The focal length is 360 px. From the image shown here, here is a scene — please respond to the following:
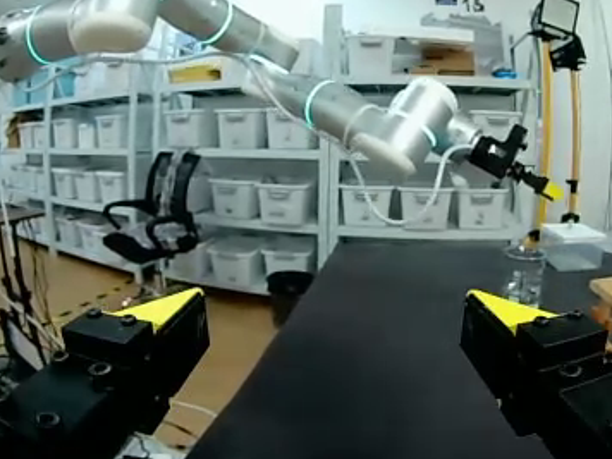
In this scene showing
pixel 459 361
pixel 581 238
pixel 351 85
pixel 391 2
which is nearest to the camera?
pixel 459 361

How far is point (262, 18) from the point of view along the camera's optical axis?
2.371 m

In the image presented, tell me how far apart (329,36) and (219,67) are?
2.415ft

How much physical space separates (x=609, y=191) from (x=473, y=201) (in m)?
1.296

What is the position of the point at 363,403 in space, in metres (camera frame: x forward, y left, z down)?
(0.291, -0.046, 0.155)

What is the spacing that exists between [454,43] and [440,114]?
1.588 meters

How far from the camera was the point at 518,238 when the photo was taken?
5.870 feet

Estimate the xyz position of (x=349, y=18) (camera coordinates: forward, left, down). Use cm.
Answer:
(221.0, -29.0, -146.6)

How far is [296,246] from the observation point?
227.7 cm

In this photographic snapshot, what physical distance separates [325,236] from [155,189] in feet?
3.495

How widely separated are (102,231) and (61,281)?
53.3cm

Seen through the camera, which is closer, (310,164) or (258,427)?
(258,427)

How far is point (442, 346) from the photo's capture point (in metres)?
0.374

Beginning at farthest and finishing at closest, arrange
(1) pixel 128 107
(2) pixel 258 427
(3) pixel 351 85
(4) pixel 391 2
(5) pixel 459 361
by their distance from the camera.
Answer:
(1) pixel 128 107, (4) pixel 391 2, (3) pixel 351 85, (5) pixel 459 361, (2) pixel 258 427

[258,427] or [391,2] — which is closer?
[258,427]

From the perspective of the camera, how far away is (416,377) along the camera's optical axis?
32.1 centimetres

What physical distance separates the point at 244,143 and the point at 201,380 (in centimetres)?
132.8

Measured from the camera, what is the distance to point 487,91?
1.865m

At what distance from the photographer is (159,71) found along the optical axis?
2.178 m

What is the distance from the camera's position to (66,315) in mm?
1804

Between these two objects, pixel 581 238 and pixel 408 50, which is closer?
pixel 581 238

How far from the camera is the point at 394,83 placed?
1.783 metres

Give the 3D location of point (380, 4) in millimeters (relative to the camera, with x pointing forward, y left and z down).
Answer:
(2133, -506, -1555)
